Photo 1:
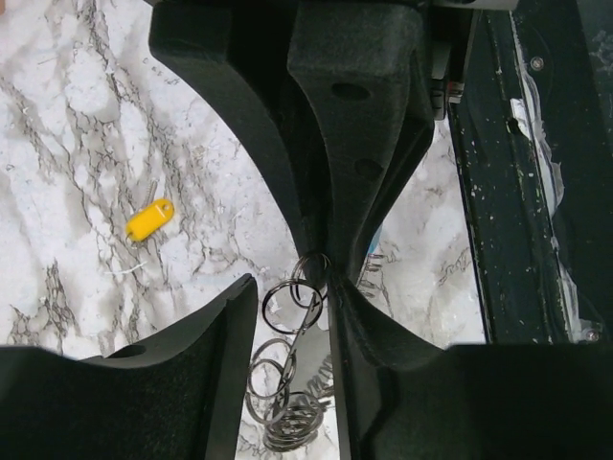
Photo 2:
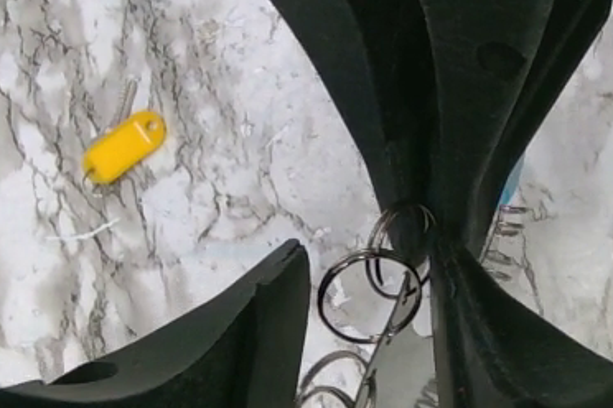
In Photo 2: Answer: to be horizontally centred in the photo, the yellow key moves right.
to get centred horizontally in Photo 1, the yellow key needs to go right.
